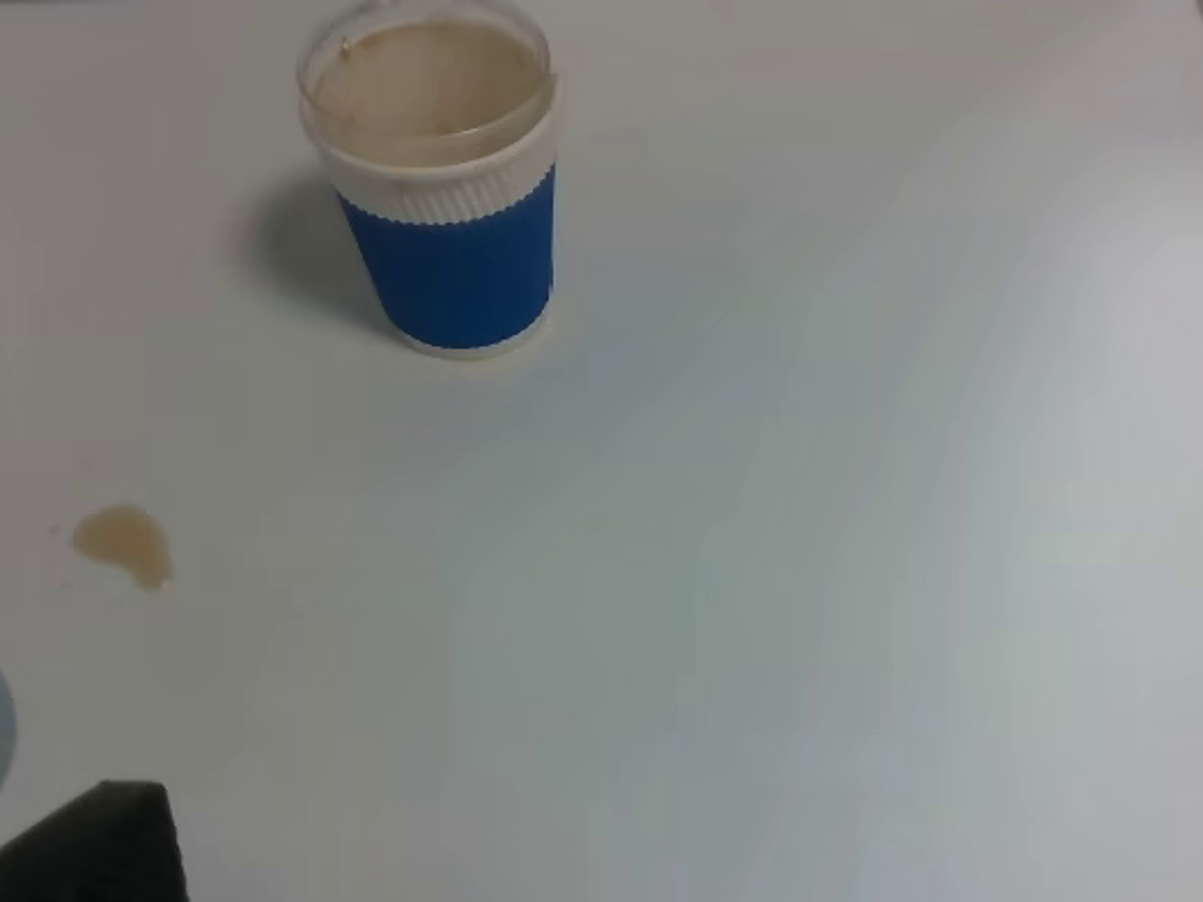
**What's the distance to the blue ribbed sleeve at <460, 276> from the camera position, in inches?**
Roughly 16.9 in from the viewpoint.

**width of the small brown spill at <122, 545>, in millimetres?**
I'd say 18 mm.

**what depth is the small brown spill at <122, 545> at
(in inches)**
I'd estimate 16.1 in.

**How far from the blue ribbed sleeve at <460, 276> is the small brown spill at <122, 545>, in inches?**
About 5.0 in.

